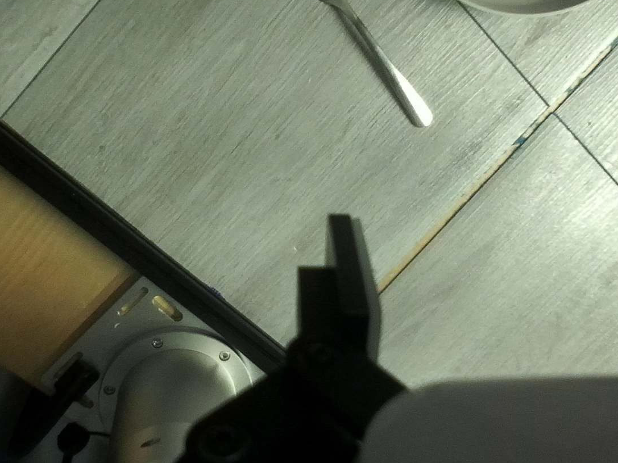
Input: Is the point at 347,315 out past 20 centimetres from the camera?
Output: no
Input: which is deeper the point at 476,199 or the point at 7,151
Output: the point at 476,199
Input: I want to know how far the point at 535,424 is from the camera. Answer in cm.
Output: about 7.5 centimetres
